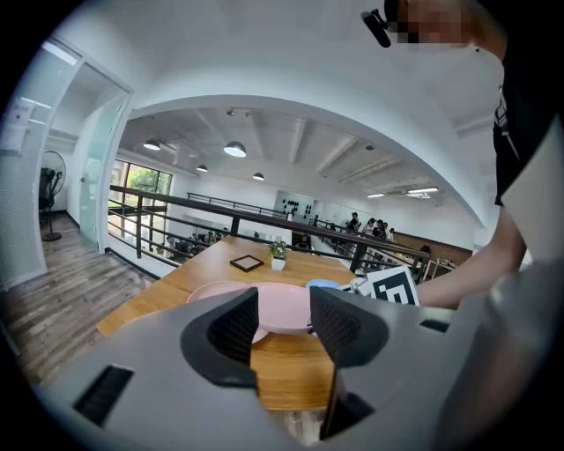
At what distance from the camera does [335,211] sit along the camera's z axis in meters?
5.873

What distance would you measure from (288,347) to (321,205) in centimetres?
595.3

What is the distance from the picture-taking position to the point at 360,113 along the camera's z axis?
1029 millimetres

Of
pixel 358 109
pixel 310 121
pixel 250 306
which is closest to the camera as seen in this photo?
pixel 250 306

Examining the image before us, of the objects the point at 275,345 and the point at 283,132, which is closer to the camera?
the point at 275,345

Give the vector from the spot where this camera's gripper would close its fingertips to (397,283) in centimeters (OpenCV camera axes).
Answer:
(14.8, 2.6, 2.9)

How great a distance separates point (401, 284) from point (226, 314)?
0.674ft

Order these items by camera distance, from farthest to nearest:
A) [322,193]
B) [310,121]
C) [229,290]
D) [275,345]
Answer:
[322,193]
[310,121]
[229,290]
[275,345]

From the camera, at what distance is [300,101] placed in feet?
3.265

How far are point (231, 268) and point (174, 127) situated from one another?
5641 millimetres

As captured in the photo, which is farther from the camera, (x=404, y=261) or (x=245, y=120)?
(x=245, y=120)

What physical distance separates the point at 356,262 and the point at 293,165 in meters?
5.294

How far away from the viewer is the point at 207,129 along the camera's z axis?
3495 mm

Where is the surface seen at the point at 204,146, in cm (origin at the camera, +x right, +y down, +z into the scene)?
(-335.8, -331.5, 466.6)

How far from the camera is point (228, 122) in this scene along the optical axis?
10.613 ft

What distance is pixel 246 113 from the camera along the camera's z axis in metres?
2.508

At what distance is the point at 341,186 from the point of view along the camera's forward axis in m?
5.665

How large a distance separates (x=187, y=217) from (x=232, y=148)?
184.37 inches

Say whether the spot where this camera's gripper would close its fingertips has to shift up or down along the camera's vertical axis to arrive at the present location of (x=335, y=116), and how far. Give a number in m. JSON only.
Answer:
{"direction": "up", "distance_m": 1.145}

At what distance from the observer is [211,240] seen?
16.679 ft

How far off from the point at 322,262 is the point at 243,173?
5684 millimetres

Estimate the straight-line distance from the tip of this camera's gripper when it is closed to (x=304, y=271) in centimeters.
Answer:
68.7

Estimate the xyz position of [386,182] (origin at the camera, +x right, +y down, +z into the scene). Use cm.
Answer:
(428.4, -174.6, 457.8)

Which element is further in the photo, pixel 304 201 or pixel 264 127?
pixel 304 201

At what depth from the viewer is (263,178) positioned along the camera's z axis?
5558 mm

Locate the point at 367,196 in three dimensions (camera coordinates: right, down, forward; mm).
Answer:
(4068, -1340, 5696)

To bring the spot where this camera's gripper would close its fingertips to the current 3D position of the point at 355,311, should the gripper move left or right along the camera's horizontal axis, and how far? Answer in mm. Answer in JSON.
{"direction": "right", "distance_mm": 32}
